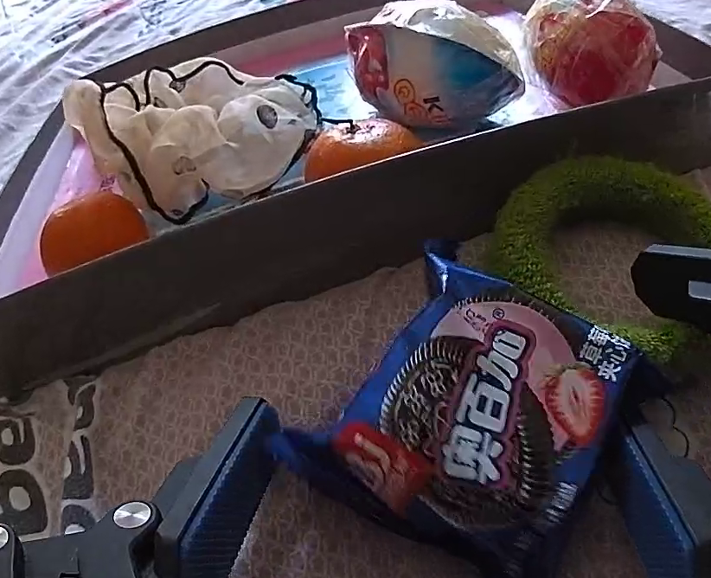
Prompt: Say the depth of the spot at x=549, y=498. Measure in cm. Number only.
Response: 8.7

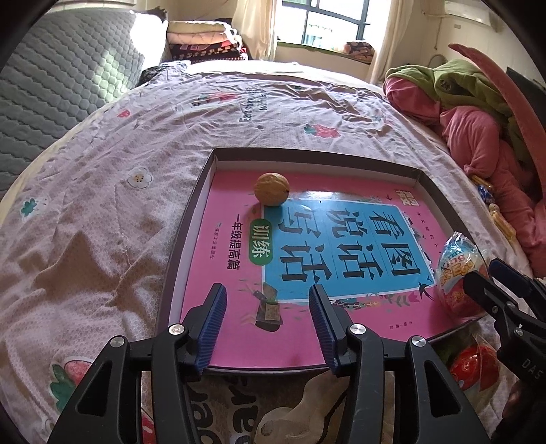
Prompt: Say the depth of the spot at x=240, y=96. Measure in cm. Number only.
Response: 43.3

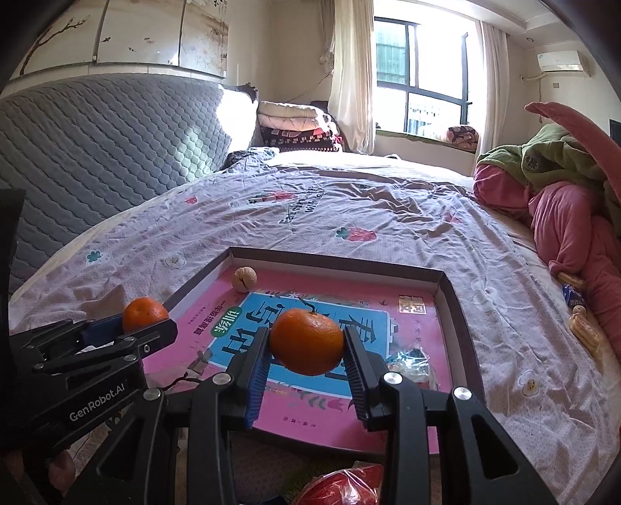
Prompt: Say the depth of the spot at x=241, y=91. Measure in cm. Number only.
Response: 132.1

